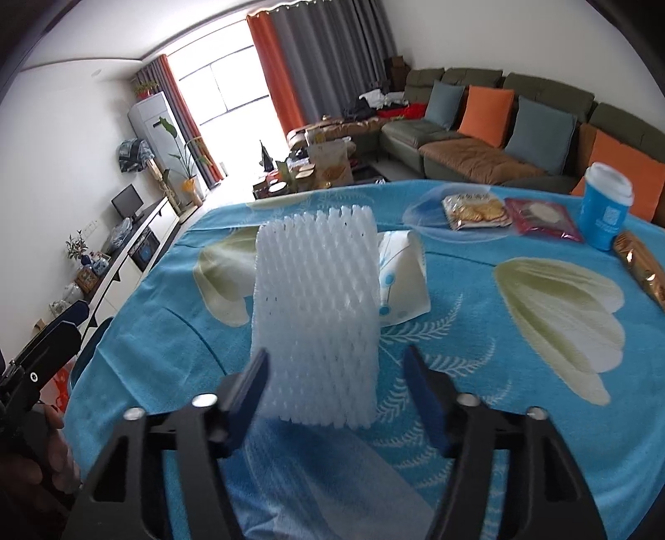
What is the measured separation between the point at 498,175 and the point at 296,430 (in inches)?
48.91

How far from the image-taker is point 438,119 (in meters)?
1.58

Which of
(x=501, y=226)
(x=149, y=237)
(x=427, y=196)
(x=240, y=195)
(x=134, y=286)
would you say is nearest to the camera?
(x=501, y=226)

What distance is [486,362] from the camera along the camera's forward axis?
12.8 cm

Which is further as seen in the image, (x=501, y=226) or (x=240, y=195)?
(x=240, y=195)

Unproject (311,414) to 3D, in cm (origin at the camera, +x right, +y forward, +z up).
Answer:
(-1.2, 12.0, -6.5)

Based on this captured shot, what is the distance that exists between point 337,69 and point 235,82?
57.09 inches

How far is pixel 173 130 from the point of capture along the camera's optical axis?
2.35 m

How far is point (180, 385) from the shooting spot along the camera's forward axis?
164 mm

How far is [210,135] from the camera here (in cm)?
299.0

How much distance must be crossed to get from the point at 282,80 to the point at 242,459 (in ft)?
12.50

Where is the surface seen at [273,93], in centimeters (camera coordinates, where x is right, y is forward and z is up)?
(-82.6, 264.6, 265.1)

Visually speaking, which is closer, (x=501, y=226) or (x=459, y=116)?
(x=501, y=226)

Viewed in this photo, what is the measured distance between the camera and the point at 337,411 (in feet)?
0.38

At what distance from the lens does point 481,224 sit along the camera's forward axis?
206 millimetres

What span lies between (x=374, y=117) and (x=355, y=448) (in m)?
2.71

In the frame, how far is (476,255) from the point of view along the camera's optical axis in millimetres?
185

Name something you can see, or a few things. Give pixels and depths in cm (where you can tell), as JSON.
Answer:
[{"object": "thin translucent plastic sheet", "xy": [318, 318], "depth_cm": 12.6}, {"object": "paper cup", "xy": [401, 278], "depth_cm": 13.8}, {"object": "red packet", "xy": [540, 220], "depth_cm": 19.0}, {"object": "blue lidded cup", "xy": [604, 204]}, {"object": "blue flowered tablecloth", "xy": [477, 373], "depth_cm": 12.5}, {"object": "gold wrapper", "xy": [642, 265]}]
